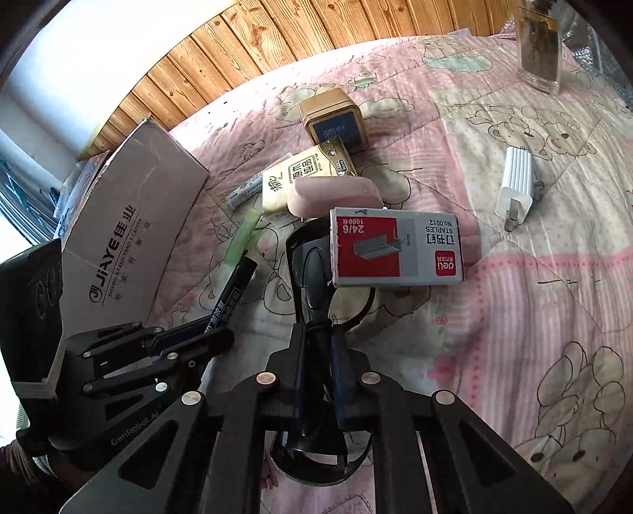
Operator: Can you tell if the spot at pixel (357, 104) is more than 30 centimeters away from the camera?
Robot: nope
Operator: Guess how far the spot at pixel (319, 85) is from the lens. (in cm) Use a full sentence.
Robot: Seen from the camera, the spot at pixel (319, 85) lies at a depth of 28.4 centimeters.
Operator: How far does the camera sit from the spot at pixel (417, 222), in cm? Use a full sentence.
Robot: The camera is separated from the spot at pixel (417, 222) by 11.2 centimeters.
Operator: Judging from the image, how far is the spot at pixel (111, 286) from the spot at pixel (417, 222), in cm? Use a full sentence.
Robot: The distance separating the spot at pixel (111, 286) and the spot at pixel (417, 222) is roughly 26.6 centimeters.
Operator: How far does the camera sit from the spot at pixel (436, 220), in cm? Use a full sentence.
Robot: The spot at pixel (436, 220) sits 11.2 centimeters from the camera.
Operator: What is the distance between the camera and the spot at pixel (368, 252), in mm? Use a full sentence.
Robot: The distance between the lens and the spot at pixel (368, 252) is 111 millimeters.
